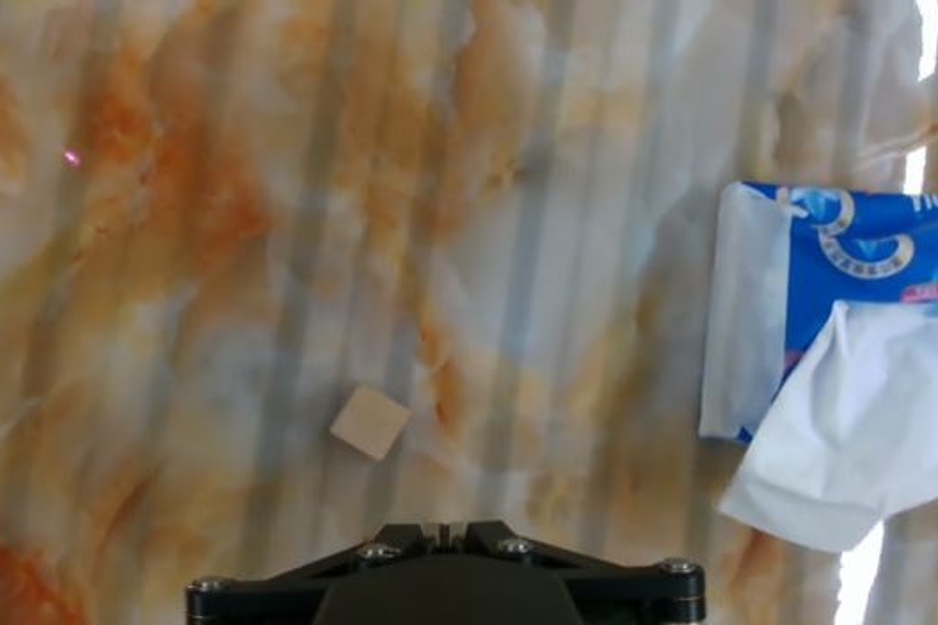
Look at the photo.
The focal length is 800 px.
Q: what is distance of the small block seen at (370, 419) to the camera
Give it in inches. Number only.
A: 10.6
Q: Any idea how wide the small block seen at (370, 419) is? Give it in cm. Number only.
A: 2.0
